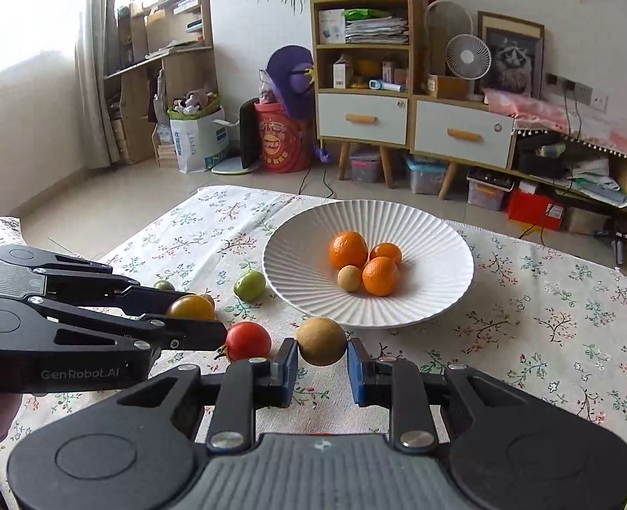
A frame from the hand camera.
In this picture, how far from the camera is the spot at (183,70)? 1492 millimetres
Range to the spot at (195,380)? 81 millimetres
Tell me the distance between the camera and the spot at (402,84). 1092 millimetres
